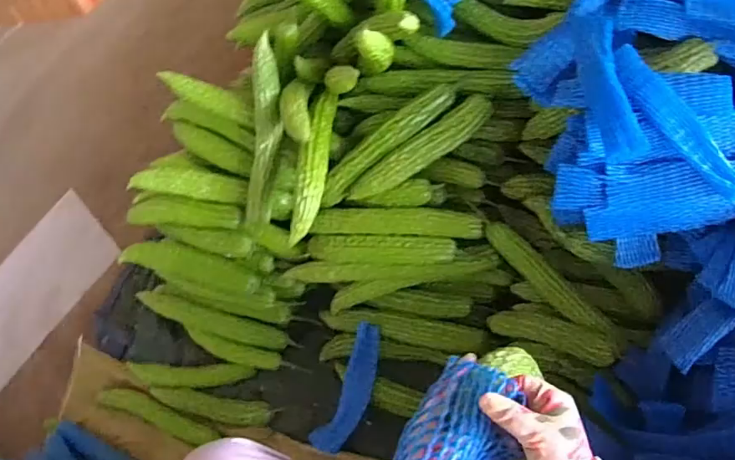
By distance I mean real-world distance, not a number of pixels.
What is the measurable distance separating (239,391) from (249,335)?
124mm

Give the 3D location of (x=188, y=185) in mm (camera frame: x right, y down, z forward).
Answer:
(-303, -74, 830)

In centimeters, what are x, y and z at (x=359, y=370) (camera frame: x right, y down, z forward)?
(-1.4, 23.0, 81.8)

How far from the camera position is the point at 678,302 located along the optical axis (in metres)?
0.626

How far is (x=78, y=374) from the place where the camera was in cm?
94.4

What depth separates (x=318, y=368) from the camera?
2.943 feet

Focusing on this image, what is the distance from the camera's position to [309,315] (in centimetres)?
91.3

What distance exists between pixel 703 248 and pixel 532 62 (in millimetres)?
335

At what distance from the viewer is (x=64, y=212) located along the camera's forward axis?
1.267 meters

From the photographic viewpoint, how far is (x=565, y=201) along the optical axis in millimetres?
602

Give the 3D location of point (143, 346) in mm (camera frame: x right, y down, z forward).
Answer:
(-466, 241, 979)

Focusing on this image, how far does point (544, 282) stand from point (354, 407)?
35.4 cm

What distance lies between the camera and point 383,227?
788 mm

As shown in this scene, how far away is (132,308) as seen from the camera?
1.035 metres

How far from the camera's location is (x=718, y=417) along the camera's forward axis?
0.473 metres
